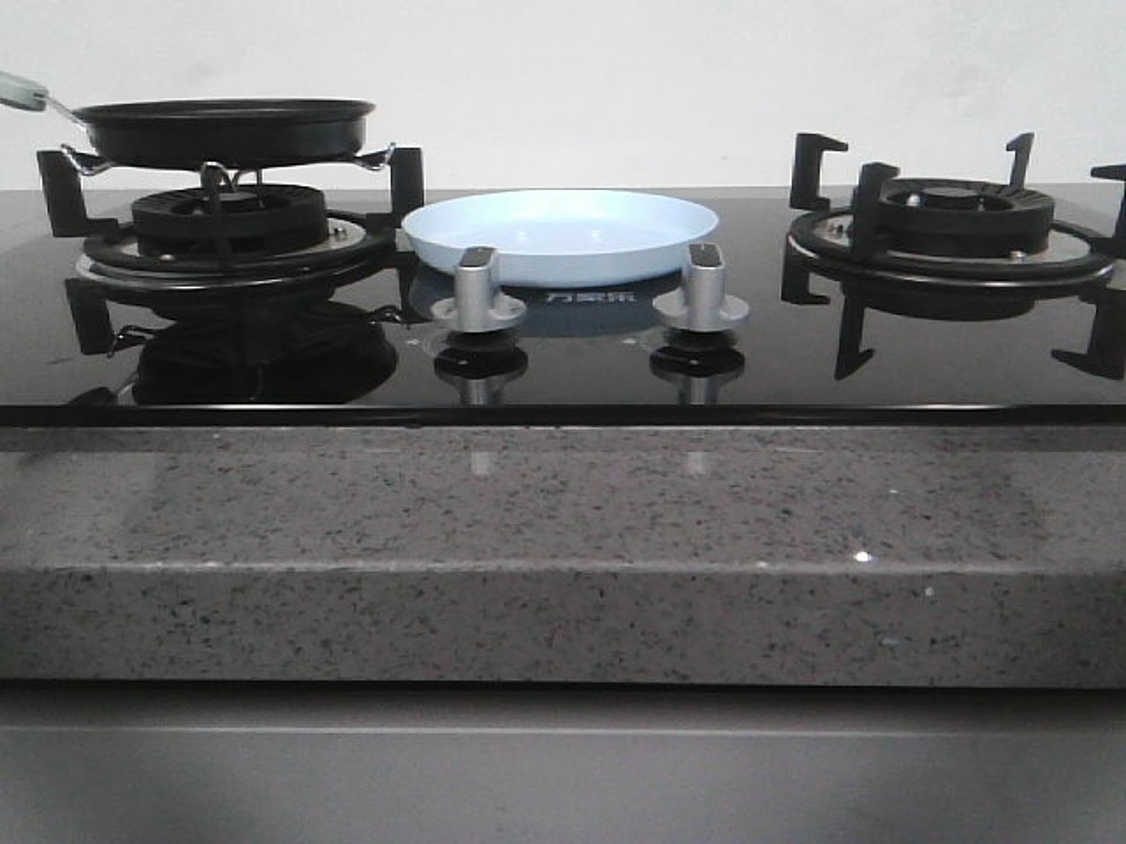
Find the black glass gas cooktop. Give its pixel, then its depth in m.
(407, 338), 0.843 m
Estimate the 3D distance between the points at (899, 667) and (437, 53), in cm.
67.0
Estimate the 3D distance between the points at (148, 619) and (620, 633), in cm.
13.2
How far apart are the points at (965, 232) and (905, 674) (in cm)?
30.8
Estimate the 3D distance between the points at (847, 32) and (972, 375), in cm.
34.6
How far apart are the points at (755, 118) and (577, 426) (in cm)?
54.8
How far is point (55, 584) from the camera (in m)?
0.239
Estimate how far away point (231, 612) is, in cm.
24.2
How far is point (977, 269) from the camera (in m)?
0.444
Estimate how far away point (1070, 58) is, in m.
0.741
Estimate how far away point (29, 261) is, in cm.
82.5
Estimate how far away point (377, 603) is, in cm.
23.9
